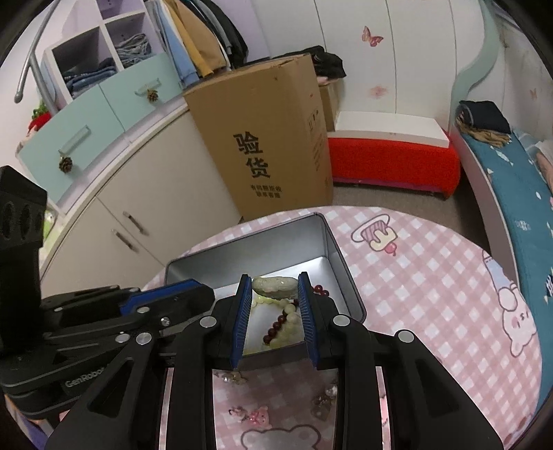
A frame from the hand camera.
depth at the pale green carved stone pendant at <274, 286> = 12.6 centimetres
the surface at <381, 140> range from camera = 92.3 centimetres
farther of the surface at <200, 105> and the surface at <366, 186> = the surface at <366, 186>
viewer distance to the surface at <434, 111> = 87.7 centimetres
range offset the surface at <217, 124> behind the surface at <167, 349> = 67.6 centimetres
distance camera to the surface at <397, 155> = 91.2 centimetres
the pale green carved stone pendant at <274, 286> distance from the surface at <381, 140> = 109.0 centimetres
